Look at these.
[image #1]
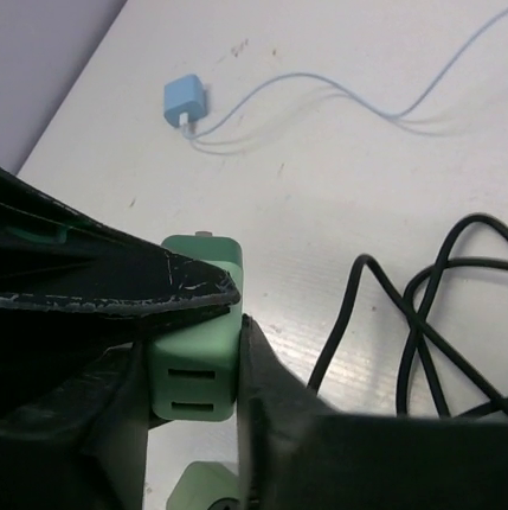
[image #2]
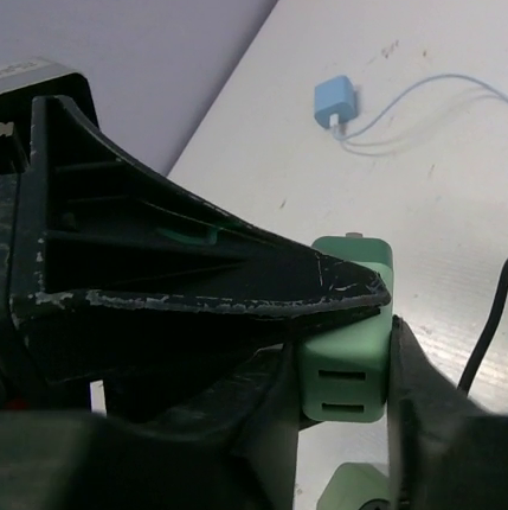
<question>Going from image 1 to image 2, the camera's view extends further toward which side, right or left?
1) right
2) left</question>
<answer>2</answer>
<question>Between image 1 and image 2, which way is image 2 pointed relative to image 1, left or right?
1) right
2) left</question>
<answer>2</answer>
